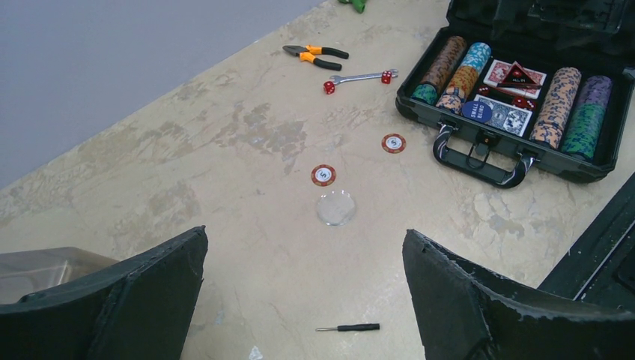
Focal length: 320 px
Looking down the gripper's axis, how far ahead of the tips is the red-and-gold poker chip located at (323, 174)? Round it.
About 11 inches.
